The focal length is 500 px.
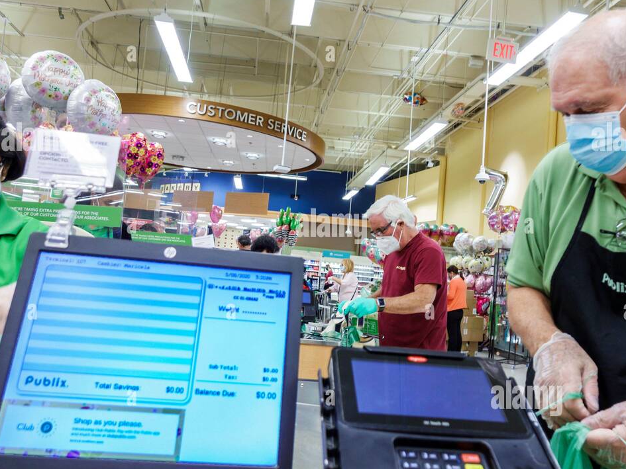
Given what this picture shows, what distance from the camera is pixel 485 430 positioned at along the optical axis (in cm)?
71

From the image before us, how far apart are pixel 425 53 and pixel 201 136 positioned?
4.95m

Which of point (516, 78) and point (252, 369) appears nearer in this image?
point (252, 369)

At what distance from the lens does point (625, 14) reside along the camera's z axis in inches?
44.2

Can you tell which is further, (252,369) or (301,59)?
(301,59)

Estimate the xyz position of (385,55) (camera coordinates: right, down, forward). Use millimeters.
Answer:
(1619, -3934, 11196)

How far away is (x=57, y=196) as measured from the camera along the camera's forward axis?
2.55m

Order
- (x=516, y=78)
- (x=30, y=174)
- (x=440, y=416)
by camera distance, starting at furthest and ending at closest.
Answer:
(x=516, y=78)
(x=30, y=174)
(x=440, y=416)

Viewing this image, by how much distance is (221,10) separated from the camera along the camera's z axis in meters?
10.2

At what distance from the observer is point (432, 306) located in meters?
2.92

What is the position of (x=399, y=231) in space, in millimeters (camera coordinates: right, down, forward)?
(578, -20, 3311)

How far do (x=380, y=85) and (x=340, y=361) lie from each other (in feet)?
42.1

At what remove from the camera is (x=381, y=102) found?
13888mm

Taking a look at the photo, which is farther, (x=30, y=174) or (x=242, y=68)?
(x=242, y=68)

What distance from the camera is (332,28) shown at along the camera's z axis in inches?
390

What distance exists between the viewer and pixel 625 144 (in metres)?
1.12

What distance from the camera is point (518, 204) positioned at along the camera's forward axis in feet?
37.0

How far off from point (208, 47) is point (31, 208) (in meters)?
10.5

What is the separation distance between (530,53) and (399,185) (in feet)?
46.3

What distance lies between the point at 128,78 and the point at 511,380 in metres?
14.6

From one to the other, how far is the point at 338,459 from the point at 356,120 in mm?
15732

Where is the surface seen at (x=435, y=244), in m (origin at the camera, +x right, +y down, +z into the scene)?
(0.76, 0.06, 3.07)

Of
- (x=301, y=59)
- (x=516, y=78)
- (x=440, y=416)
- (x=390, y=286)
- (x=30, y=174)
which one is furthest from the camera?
(x=301, y=59)
